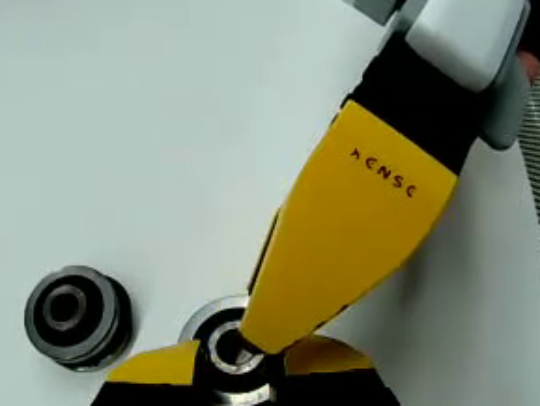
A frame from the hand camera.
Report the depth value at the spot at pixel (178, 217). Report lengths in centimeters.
18.7 centimeters
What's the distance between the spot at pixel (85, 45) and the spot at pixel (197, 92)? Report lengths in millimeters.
150 millimeters
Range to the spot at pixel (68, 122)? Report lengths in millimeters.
238 millimeters
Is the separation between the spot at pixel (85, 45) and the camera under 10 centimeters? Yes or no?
no
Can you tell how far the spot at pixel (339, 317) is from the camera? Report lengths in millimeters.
152 millimeters
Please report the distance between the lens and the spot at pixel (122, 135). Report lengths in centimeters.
22.6 centimeters
